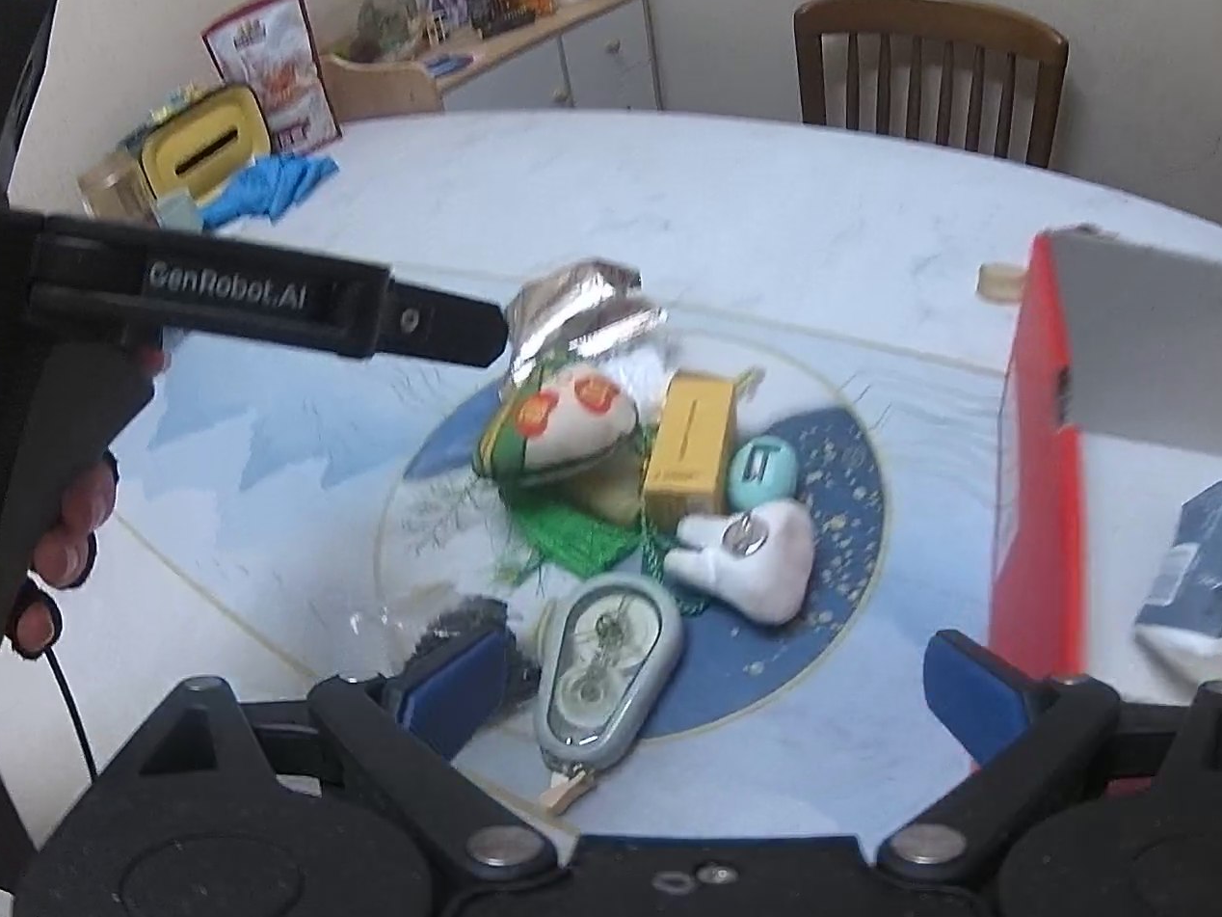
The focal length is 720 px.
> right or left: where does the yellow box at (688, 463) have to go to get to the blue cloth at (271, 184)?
Left
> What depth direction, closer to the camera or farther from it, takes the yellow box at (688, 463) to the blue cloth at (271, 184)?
Farther
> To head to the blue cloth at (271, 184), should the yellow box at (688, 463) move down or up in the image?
Up
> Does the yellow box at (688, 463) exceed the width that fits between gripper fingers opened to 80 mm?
No
